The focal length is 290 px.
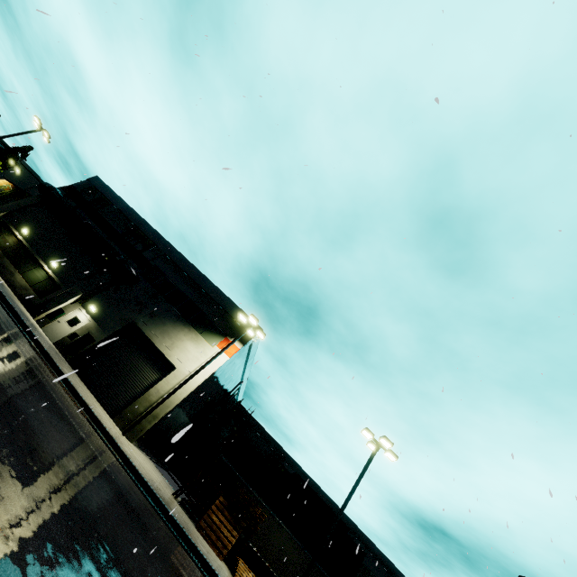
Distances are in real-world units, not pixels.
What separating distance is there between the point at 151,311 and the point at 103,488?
1646cm

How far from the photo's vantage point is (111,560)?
4.45 meters

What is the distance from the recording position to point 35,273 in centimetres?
2173

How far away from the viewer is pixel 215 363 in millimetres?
20344

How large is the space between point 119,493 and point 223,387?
19020 millimetres

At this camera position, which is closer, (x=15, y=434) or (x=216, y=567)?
(x=15, y=434)

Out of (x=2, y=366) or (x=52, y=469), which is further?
(x=2, y=366)

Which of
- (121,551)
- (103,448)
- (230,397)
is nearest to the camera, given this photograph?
(121,551)

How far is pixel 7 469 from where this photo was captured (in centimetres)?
372

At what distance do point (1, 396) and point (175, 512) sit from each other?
984cm

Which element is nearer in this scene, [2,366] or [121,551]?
[121,551]

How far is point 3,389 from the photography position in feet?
18.6

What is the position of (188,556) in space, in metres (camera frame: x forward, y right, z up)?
(9.71, -3.35, -9.03)

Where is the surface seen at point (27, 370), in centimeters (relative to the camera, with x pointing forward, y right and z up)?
(864, -782, -244)

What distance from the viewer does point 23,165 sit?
233ft

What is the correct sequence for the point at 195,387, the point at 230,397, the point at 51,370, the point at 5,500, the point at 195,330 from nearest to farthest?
the point at 5,500, the point at 51,370, the point at 195,387, the point at 195,330, the point at 230,397

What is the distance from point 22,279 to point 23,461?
23.1m

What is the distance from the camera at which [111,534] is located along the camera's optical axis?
520cm

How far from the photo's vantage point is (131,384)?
1889 centimetres

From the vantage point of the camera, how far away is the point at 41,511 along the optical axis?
3.70m

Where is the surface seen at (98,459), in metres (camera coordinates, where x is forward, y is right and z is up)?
(8.43, -5.55, -4.99)

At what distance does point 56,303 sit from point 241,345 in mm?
13343

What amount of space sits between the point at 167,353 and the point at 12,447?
16.7 meters
